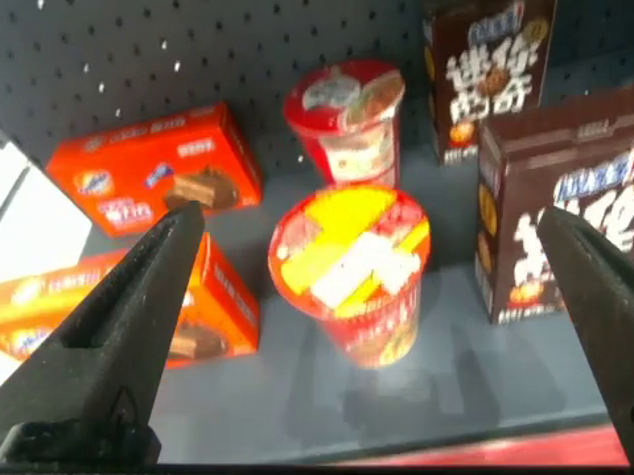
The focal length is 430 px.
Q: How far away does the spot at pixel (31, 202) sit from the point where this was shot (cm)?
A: About 255.2 centimeters.
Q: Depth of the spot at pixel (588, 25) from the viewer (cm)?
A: It's about 37.0 centimeters away.
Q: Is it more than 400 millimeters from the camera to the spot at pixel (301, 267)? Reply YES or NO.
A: NO
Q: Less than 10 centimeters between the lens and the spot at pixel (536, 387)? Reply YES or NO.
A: NO
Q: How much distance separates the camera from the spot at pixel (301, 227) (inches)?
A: Maybe 10.5 inches.
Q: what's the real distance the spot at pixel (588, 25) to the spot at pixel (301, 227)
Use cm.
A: Just about 32.5 centimeters.
